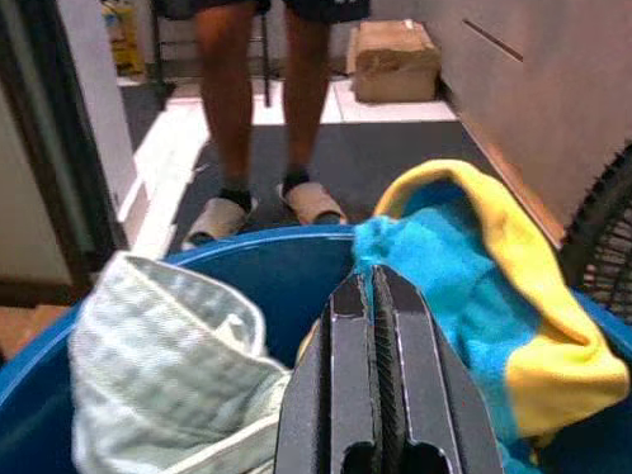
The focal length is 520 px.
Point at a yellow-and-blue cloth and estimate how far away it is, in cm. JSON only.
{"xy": [449, 230], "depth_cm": 28.8}
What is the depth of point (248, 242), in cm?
31.8
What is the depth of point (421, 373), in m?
0.077
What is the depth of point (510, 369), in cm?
24.9
